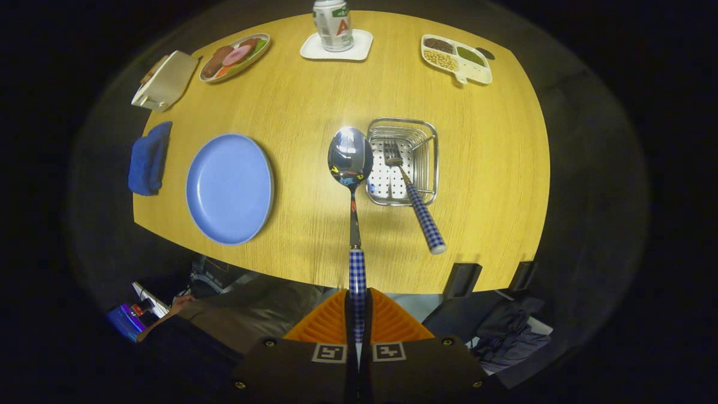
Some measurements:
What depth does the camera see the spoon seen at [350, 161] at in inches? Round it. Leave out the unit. 6
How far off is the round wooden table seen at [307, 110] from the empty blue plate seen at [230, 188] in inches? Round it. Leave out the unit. 8
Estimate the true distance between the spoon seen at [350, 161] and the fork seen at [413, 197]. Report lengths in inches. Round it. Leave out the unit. 3
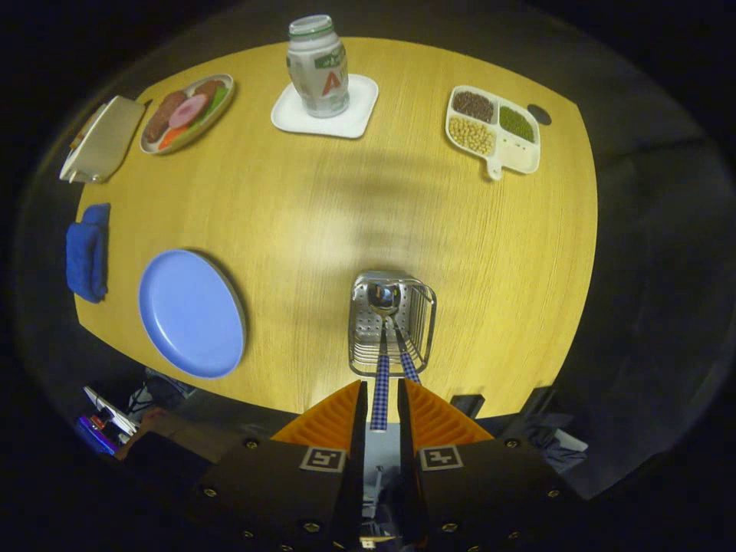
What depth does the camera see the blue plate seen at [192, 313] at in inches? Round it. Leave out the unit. 12
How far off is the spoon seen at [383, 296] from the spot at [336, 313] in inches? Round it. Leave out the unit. 3
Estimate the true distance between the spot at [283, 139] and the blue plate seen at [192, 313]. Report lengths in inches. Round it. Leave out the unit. 12
